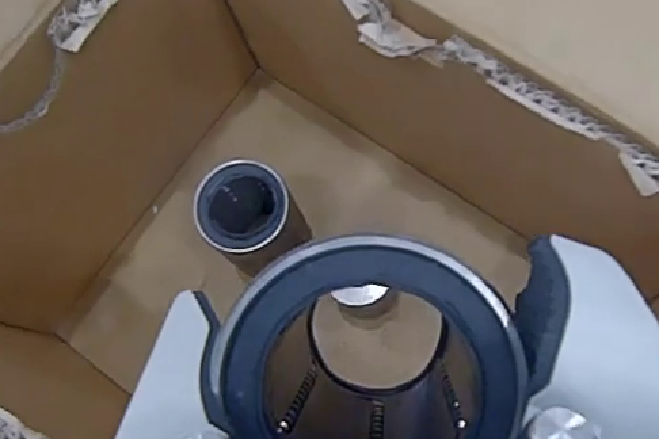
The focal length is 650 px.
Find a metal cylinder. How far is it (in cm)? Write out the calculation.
Pixel: (246, 209)
Endpoints: (206, 240), (287, 187)
Apparent size = √((287 − 206)² + (240 − 187)²) = 97 px
True size ≈ 5.0 cm
Distance from the camera = focal length × true size / apparent size = 650 × 5.0 / 97 = 33.5 cm
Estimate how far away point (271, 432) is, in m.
0.10
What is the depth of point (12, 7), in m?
0.26
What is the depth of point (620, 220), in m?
0.29
